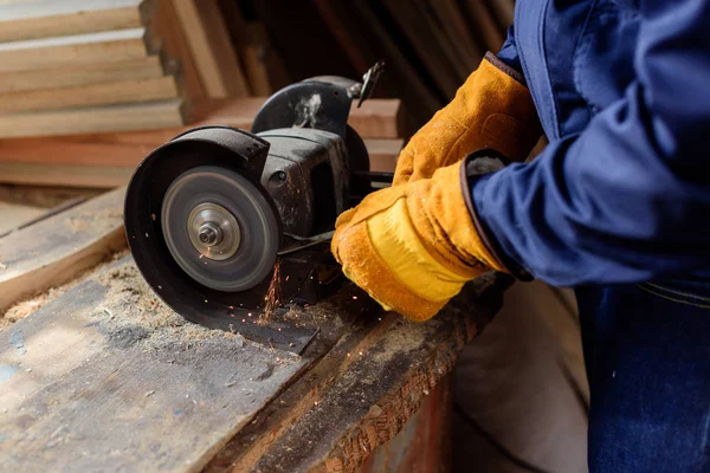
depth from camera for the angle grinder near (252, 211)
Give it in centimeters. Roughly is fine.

About 111 cm.

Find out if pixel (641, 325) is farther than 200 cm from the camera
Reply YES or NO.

NO.

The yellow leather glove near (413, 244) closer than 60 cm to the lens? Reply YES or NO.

NO.

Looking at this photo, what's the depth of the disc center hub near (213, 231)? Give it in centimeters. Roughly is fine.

About 113 cm.

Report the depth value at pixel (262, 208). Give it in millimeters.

About 1105 mm.

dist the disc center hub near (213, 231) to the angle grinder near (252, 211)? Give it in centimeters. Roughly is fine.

About 5 cm.

